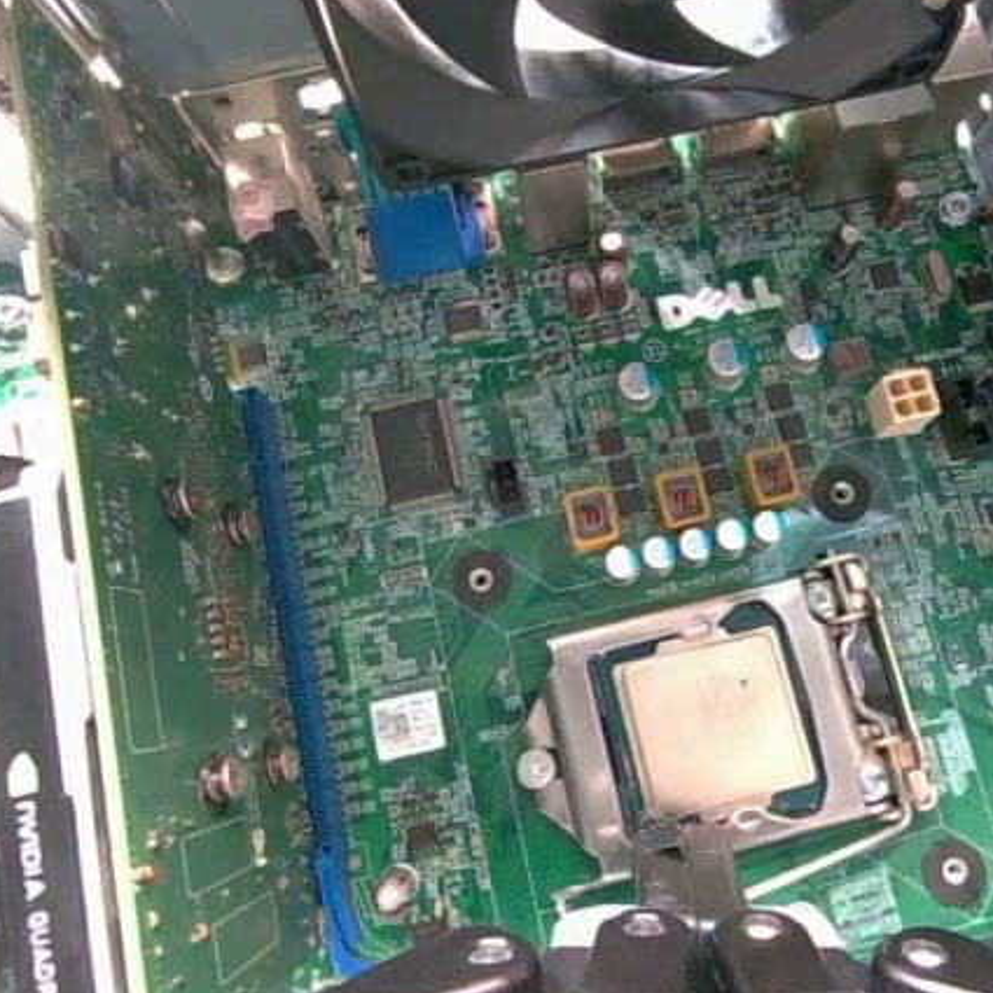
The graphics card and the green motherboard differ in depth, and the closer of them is the graphics card.
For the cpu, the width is 3.2 cm.
